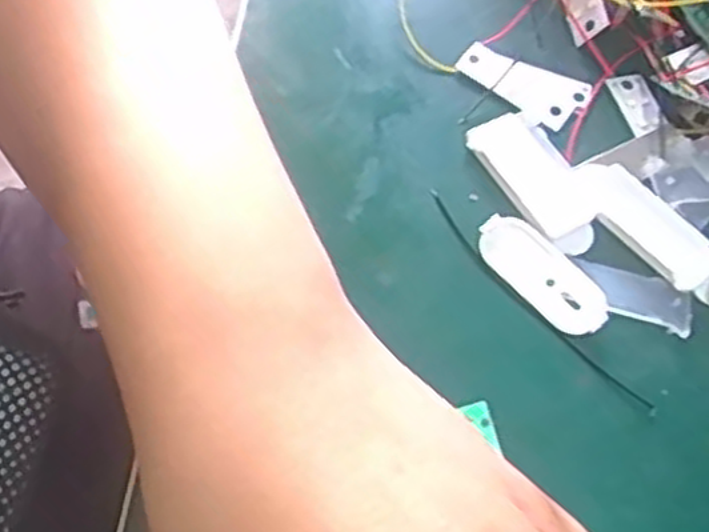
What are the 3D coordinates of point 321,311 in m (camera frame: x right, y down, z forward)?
(-0.008, 0.011, 0.217)

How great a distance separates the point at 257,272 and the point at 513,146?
162mm

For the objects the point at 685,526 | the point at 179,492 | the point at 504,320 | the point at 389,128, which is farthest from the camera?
the point at 389,128

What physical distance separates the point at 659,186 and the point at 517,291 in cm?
7.1

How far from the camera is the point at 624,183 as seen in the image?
0.344 meters

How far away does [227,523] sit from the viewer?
7.37 inches

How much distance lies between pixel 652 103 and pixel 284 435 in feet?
0.786

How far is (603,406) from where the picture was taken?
0.997 feet

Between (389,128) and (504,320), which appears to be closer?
(504,320)

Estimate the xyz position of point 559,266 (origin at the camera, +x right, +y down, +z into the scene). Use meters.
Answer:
(0.069, 0.000, 0.320)

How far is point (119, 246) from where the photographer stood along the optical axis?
214 millimetres

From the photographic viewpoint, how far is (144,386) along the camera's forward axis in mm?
203

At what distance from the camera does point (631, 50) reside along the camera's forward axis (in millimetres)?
375

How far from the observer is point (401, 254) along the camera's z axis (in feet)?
1.048

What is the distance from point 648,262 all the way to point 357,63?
131 millimetres

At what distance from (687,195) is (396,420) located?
0.611 ft

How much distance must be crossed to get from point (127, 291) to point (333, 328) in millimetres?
48

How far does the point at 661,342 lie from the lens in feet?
1.045

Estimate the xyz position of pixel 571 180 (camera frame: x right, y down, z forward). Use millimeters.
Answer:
(77, -30, 341)

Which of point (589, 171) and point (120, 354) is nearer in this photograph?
point (120, 354)

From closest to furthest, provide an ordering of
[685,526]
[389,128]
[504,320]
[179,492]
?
[179,492], [685,526], [504,320], [389,128]

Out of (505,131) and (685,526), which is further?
(505,131)

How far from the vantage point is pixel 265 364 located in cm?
20.1
